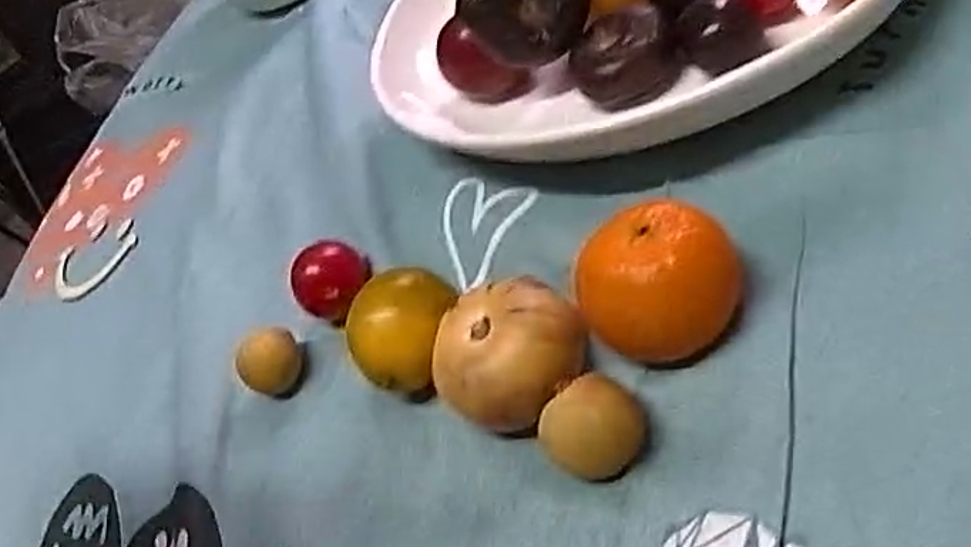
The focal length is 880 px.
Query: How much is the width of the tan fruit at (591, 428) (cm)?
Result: Roughly 3 cm.
